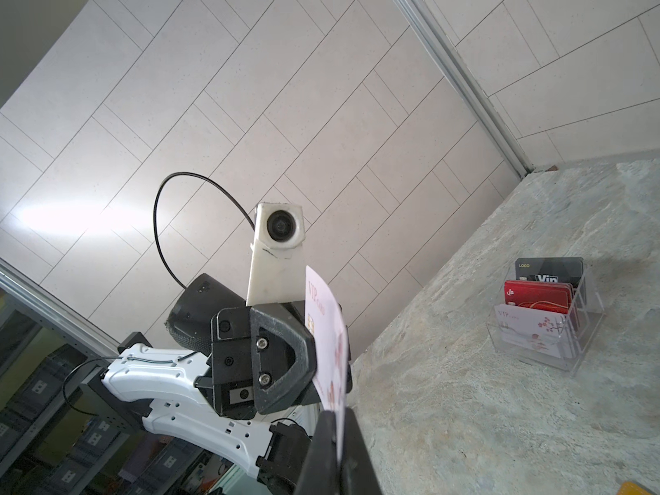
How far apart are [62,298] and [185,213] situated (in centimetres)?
35.4

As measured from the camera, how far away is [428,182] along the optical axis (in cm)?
73.3

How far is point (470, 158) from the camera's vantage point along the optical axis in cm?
73.3

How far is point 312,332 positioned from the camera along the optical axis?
0.442 ft

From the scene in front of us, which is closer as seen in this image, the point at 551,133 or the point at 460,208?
the point at 551,133

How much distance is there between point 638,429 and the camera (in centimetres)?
25.1

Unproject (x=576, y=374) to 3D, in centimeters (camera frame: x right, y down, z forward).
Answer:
(29.4, 14.2, 31.9)

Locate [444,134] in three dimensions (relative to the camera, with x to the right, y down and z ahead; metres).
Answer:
(0.290, -0.265, 0.718)

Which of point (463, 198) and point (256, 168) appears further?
point (463, 198)

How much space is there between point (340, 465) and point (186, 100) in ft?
2.495

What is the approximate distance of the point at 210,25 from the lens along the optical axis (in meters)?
0.637

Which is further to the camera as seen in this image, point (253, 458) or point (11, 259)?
point (11, 259)

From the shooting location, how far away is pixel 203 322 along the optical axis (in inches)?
10.16

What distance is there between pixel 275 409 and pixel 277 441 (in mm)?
329

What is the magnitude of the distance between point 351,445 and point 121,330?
2.751 feet

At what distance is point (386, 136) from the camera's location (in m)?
0.707

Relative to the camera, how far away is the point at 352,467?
62 millimetres
